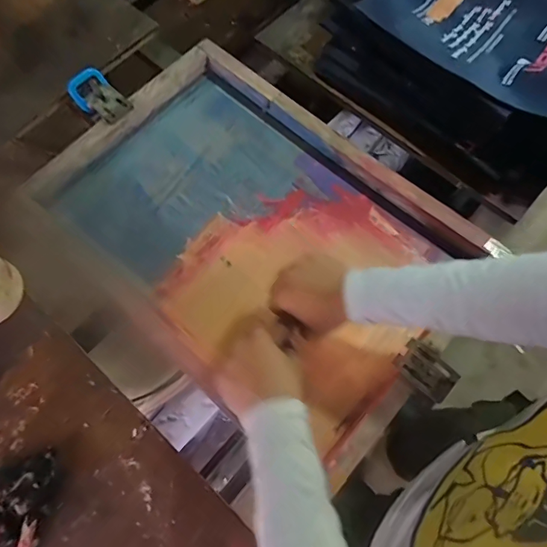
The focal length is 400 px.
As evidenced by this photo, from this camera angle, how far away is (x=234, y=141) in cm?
71.9

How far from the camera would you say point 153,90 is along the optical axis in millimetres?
720

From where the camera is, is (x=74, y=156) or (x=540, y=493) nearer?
(x=540, y=493)

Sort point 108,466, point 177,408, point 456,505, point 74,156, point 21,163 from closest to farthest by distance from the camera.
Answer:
point 456,505 < point 108,466 < point 74,156 < point 21,163 < point 177,408

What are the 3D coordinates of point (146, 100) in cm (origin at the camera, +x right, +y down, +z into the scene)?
(-22.7, -30.8, 71.7)

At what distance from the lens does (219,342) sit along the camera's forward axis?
605mm

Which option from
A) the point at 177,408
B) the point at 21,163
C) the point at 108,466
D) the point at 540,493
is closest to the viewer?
the point at 540,493

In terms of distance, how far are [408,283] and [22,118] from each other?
77.4 cm

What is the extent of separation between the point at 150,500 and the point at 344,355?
0.32 meters

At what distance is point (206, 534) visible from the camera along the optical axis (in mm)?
520

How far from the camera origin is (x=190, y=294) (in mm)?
627

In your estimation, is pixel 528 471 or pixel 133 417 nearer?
pixel 528 471

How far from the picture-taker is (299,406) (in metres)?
0.43

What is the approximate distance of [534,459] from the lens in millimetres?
314

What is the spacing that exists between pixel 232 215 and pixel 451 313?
0.38 metres

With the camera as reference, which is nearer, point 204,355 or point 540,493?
point 540,493

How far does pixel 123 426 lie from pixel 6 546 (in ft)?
0.60

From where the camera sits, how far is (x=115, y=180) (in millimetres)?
695

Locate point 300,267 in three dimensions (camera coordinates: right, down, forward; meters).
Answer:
(0.033, -0.008, 0.486)

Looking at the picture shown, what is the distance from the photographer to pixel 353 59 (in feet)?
2.41

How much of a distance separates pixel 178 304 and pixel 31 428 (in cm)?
26.1

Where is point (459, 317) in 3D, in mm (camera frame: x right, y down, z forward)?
(192, 45, 416)

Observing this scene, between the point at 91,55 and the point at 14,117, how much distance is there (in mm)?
192
